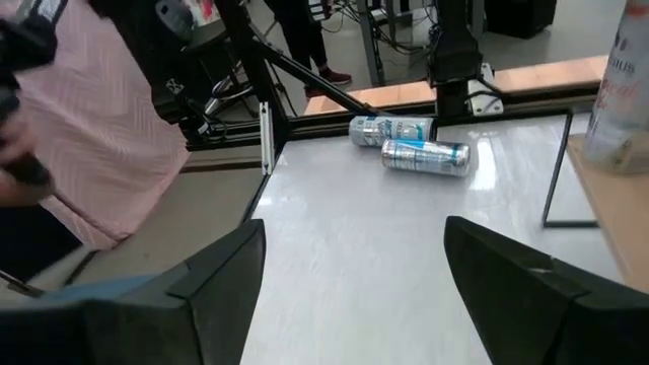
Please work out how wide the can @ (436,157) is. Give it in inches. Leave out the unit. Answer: 1.9
